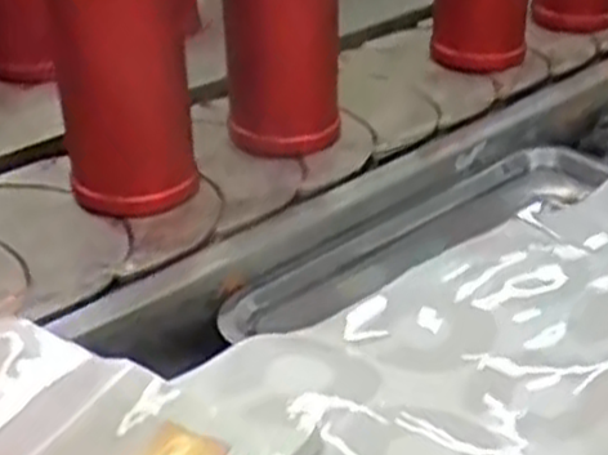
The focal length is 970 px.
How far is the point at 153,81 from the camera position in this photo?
67.4 centimetres

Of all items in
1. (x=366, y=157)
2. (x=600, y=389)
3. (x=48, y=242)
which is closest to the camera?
(x=600, y=389)

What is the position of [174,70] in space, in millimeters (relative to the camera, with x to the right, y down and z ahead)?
(-86, -105, 678)

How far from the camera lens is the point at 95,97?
0.682 metres

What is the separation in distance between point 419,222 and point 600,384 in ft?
0.893

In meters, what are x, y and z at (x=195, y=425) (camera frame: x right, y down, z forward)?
(-0.050, 0.093, 0.453)

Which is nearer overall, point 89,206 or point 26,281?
point 26,281

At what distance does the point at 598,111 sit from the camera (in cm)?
85.2

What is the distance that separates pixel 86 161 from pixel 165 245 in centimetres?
9.1

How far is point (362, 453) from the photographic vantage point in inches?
18.35

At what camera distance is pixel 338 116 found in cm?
79.5

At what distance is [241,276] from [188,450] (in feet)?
0.685

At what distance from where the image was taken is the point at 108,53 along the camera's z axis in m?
0.670

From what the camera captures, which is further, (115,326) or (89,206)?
(89,206)

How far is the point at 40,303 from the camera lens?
23.68 inches

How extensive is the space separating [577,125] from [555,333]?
0.321m

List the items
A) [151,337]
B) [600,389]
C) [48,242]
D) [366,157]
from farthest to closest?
[366,157] → [48,242] → [151,337] → [600,389]

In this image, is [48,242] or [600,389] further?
[48,242]

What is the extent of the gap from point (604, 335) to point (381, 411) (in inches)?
6.72

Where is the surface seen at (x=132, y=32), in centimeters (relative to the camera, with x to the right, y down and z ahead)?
(-11.1, -12.6, 66.3)

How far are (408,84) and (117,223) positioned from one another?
297 millimetres

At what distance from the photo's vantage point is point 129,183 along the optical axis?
2.271 ft

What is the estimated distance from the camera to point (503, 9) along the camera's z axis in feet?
2.940
